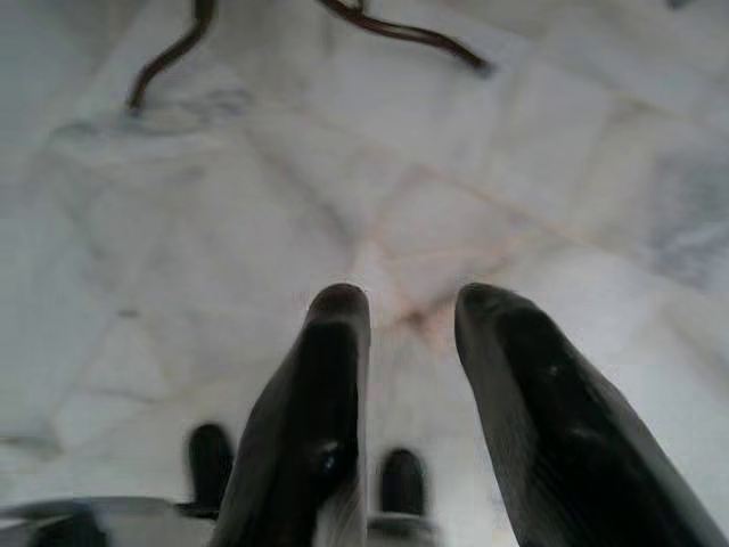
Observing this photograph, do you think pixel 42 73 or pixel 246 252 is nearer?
pixel 246 252

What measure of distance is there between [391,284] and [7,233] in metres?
0.71

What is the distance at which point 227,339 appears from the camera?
70.4 cm

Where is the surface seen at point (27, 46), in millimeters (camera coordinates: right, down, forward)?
(-662, -443, 901)

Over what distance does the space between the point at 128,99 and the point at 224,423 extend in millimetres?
616

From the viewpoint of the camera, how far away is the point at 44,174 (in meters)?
0.84

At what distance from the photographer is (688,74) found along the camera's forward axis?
77.7 cm

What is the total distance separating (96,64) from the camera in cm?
87.1

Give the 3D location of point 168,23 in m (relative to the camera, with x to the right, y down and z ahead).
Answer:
(-0.377, -0.474, 0.873)

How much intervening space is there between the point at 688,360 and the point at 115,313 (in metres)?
0.86

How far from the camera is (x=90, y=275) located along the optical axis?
2.595 feet

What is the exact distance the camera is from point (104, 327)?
2.475ft

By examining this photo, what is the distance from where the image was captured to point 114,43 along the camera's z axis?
87.7cm

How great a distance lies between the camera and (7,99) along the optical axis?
87.9 cm

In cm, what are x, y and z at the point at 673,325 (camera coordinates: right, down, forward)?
(42.3, 7.4, 63.0)

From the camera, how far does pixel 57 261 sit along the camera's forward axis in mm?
807

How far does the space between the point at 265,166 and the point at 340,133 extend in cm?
14.0

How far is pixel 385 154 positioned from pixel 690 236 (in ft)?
1.57

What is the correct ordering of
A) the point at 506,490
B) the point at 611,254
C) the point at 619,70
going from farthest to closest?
the point at 619,70
the point at 611,254
the point at 506,490

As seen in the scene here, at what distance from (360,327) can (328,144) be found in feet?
2.44

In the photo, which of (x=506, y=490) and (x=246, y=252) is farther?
(x=246, y=252)

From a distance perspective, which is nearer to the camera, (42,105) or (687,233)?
(687,233)

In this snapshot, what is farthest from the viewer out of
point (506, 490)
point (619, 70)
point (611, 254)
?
point (619, 70)
